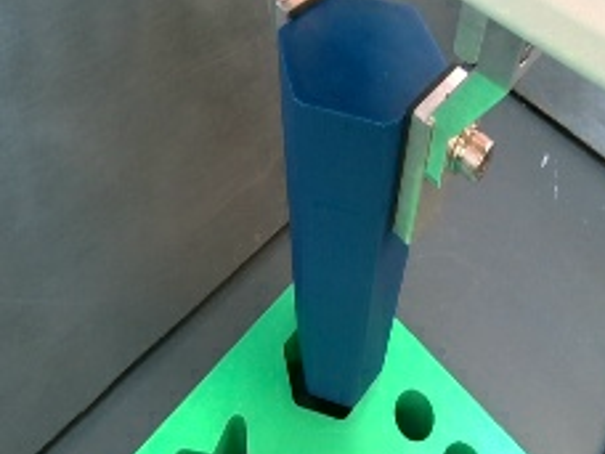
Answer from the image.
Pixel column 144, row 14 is 12.2 cm above the table.
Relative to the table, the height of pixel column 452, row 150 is 19.4 cm.
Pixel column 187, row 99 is 8.4 cm above the table.
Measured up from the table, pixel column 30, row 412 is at 2.0 cm.
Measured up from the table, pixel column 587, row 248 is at 0.0 cm.
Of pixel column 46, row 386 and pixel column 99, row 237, pixel column 99, row 237 is higher.
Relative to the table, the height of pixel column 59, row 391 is 1.7 cm.
